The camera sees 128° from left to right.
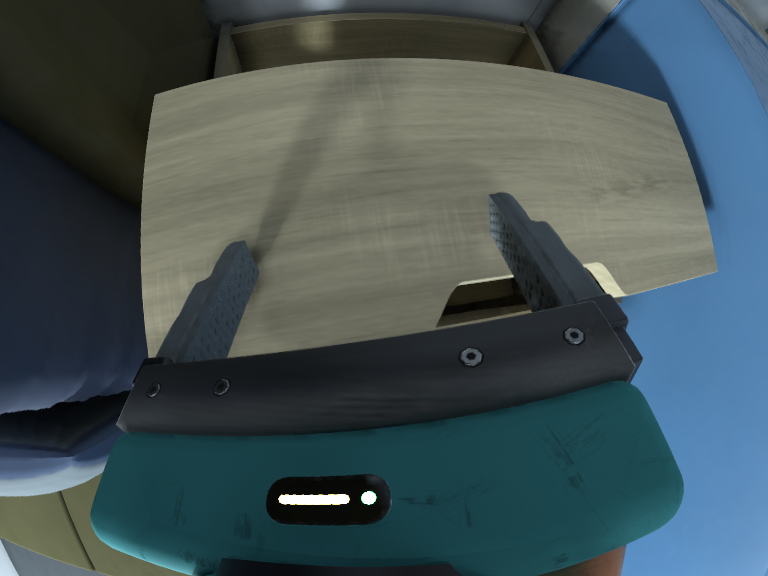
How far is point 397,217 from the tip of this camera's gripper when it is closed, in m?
0.031

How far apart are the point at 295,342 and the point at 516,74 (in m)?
0.227

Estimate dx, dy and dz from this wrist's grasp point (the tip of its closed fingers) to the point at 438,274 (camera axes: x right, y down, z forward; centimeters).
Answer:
(3.6, 1.7, 2.4)

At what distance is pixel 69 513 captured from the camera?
1.570 feet

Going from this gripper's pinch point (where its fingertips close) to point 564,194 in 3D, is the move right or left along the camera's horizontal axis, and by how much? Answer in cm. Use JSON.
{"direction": "right", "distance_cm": 12.2}

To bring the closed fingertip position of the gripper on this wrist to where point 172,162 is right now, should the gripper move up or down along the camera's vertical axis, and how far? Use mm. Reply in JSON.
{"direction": "up", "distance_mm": 48}

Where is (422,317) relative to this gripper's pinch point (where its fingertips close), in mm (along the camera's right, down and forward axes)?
(27, 39, 21)

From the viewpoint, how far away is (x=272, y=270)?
164 mm

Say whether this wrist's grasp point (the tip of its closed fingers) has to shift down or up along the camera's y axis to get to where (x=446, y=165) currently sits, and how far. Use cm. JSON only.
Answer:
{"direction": "up", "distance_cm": 4.5}

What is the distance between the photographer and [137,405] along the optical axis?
63 millimetres

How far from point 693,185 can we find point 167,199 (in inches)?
16.28

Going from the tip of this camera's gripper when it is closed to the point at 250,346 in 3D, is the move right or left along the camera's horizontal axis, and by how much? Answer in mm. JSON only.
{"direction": "left", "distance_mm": 57}

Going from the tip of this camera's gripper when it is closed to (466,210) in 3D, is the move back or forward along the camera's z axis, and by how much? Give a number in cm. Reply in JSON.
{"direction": "forward", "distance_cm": 3.0}

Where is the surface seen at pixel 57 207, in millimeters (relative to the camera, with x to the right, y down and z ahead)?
(-238, -59, 166)

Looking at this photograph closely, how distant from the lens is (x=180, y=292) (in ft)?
0.513

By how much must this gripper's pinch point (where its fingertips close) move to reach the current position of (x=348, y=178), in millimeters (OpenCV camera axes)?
(-11, -34, 23)

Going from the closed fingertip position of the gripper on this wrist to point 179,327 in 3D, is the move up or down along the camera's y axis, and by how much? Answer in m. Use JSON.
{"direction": "down", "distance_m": 0.038}

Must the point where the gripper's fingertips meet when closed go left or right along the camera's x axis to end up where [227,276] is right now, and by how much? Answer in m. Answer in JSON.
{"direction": "left", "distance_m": 0.055}

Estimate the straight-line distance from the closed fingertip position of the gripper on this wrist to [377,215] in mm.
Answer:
27

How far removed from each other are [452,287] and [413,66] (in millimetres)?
143
